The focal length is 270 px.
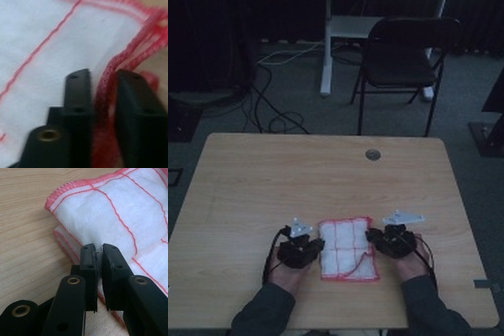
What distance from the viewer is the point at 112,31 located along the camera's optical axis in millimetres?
111

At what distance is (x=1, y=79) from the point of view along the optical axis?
0.115m

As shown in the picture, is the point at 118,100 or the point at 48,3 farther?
the point at 48,3

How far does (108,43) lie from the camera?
0.108m

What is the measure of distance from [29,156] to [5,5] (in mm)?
98

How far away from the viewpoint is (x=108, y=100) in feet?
0.324

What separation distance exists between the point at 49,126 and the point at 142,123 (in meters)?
0.025

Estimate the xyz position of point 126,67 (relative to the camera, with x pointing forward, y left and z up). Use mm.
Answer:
(103, -16, 6)

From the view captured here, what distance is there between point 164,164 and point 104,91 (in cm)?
3.4

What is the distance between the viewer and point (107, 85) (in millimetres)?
98

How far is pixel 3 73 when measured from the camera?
11.7 centimetres

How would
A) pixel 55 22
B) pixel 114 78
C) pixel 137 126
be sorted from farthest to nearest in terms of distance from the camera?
pixel 55 22
pixel 114 78
pixel 137 126

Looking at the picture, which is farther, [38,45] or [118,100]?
[38,45]

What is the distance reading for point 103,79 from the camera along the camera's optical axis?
98 millimetres

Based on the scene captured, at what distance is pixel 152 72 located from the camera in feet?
0.479

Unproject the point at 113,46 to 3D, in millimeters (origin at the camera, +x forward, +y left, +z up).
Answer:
(107, -11, 14)

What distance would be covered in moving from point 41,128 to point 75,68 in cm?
4.1

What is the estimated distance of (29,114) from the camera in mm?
105

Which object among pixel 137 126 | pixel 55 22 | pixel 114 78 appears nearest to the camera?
pixel 137 126

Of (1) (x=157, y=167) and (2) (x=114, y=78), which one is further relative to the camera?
(2) (x=114, y=78)

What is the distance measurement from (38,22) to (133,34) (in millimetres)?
45

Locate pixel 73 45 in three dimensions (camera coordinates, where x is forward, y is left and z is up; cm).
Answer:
(11.2, 0.4, 1.6)

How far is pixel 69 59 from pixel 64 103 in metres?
0.035
